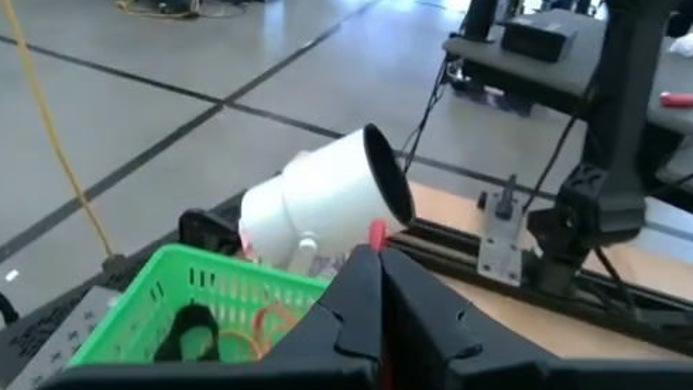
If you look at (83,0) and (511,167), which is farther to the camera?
(83,0)

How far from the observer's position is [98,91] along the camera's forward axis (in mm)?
2629

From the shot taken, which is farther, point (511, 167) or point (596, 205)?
point (511, 167)

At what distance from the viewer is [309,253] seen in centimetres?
42.3

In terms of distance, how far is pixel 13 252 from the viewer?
5.292ft

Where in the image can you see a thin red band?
(377, 233)

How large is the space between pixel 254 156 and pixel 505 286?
1890 millimetres

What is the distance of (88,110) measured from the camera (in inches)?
95.88

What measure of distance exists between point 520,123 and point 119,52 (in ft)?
9.093

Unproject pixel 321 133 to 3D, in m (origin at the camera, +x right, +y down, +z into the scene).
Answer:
(-0.143, -0.343, 2.540)

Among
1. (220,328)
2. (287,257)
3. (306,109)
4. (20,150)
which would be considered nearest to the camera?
(220,328)

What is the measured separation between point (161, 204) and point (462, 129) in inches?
71.37

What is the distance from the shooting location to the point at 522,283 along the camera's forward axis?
1.787 ft

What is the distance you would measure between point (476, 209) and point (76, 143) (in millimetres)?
2145

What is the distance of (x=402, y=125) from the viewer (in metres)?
2.727

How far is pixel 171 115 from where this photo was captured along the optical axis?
2.520 meters

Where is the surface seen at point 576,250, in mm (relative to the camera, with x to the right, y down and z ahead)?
(251, 61, 505)

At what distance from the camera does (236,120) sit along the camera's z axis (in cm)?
254.8
